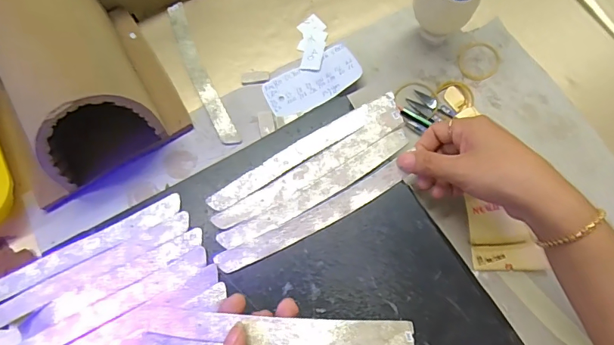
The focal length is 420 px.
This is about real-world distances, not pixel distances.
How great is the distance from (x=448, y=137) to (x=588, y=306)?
16.1 centimetres

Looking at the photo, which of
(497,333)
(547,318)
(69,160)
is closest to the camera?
(497,333)

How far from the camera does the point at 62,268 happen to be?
354 mm

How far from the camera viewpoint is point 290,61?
46.0cm

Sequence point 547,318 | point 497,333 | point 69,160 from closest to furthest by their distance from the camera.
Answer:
point 497,333
point 547,318
point 69,160

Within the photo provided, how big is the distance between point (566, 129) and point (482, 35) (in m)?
0.133

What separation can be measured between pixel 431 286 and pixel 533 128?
20.7 cm

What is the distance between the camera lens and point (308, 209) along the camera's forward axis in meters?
0.362

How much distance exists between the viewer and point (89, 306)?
34.1 centimetres

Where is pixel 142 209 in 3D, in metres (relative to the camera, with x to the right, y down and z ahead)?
(-0.144, 0.033, 0.368)

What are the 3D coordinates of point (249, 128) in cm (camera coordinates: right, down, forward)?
(-6.0, -4.5, 43.7)

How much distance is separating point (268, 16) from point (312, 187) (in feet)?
0.753

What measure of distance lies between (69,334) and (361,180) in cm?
27.1

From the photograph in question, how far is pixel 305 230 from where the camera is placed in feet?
1.171

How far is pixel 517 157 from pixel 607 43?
0.261 m

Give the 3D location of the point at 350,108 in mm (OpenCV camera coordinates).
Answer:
(41, -60, 393)

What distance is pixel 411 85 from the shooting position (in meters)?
0.445

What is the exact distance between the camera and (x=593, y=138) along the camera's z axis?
413 millimetres

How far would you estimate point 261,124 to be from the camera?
1.433 feet

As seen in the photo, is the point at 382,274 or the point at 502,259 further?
the point at 502,259

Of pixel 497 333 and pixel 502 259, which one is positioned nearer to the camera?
pixel 497 333

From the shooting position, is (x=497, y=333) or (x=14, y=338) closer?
(x=497, y=333)

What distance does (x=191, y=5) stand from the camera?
1.611 ft
